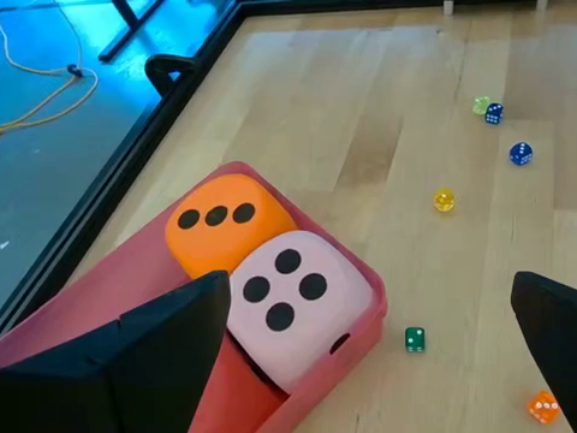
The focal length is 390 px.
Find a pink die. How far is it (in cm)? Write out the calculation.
Location: (302, 294)
Edges: (245, 349), (340, 254)
Apparent size = √((340 - 245)² + (349 - 254)²) = 134 px
Real size ≈ 8.3 cm
Depth = focal length · real size / apparent size = 390 · 8.3 / 134 = 24.2 cm
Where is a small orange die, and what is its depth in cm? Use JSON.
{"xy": [542, 407], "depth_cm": 24.3}
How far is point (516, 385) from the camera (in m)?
0.264
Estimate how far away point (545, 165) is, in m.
0.368
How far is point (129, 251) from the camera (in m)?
0.319
